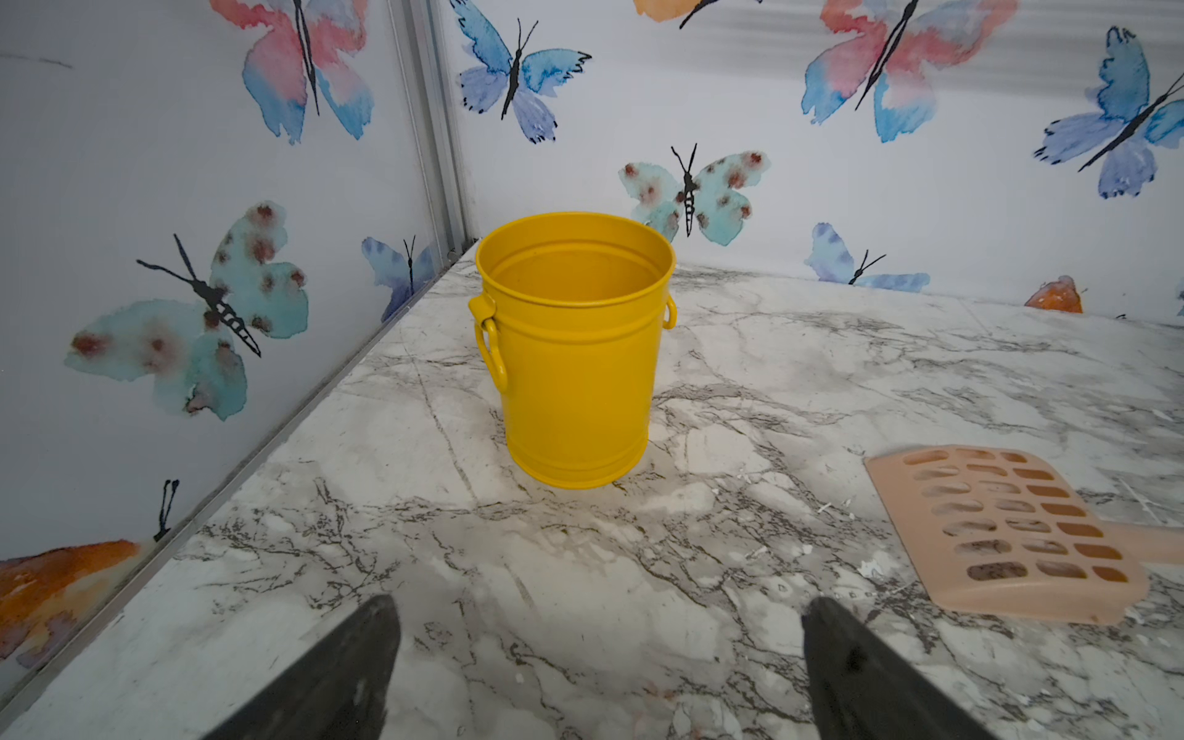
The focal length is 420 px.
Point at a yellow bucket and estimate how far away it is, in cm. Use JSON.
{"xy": [574, 349], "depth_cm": 18.2}
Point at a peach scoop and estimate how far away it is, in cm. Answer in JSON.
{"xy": [1006, 532], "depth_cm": 20.0}
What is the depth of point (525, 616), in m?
0.189
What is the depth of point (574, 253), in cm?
24.7
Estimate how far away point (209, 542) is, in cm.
20.9
